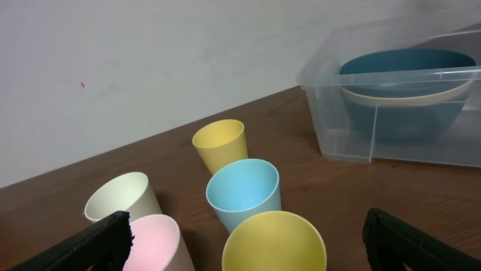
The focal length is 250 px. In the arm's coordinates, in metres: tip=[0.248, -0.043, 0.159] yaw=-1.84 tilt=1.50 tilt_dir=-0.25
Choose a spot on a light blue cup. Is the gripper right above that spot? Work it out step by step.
Light blue cup: at (243, 192)
Where the gripper would land: below the image
Error right in the image ≈ -0.030 m
Error up in the image ≈ 0.167 m
Image right, in the arm's axes = (cos(yaw), sin(yaw)) = (cos(-1.84), sin(-1.84)) = (-0.266, -0.964)
Image up, in the arm's axes = (-sin(yaw), cos(yaw)) = (0.964, -0.266)
Move = error right · image right + error up · image up = -0.030 · (-0.266, -0.964) + 0.167 · (0.964, -0.266) = (0.169, -0.016) m
Target = tip + move = (0.248, -0.043) + (0.169, -0.016) = (0.417, -0.059) m
Length of the move = √(0.169² + (-0.016)²) = 0.170 m
Lined up (within 0.02 m)? 0.170 ≥ 0.02, so no
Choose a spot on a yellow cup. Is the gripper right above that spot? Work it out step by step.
Yellow cup: at (274, 242)
Where the gripper would land: below the image
Error right in the image ≈ 0.003 m
Error up in the image ≈ 0.080 m
Image right, in the arm's axes = (cos(yaw), sin(yaw)) = (cos(-1.84), sin(-1.84)) = (-0.266, -0.964)
Image up, in the arm's axes = (-sin(yaw), cos(yaw)) = (0.964, -0.266)
Move = error right · image right + error up · image up = 0.003 · (-0.266, -0.964) + 0.080 · (0.964, -0.266) = (0.076, -0.024) m
Target = tip + move = (0.248, -0.043) + (0.076, -0.024) = (0.324, -0.067) m
Length of the move = √(0.076² + (-0.024)²) = 0.080 m
Lined up (within 0.02 m)? 0.080 ≥ 0.02, so no
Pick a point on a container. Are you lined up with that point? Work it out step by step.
Container: at (394, 114)
Where the gripper would land: below the image
Error right in the image ≈ 0.172 m
Error up in the image ≈ 0.204 m
Image right, in the arm's axes = (cos(yaw), sin(yaw)) = (cos(-1.84), sin(-1.84)) = (-0.266, -0.964)
Image up, in the arm's axes = (-sin(yaw), cos(yaw)) = (0.964, -0.266)
Move = error right · image right + error up · image up = 0.172 · (-0.266, -0.964) + 0.204 · (0.964, -0.266) = (0.151, -0.220) m
Target = tip + move = (0.248, -0.043) + (0.151, -0.220) = (0.399, -0.263) m
Length of the move = √(0.151² + (-0.220)²) = 0.267 m
Lined up (within 0.02 m)? 0.267 ≥ 0.02, so no
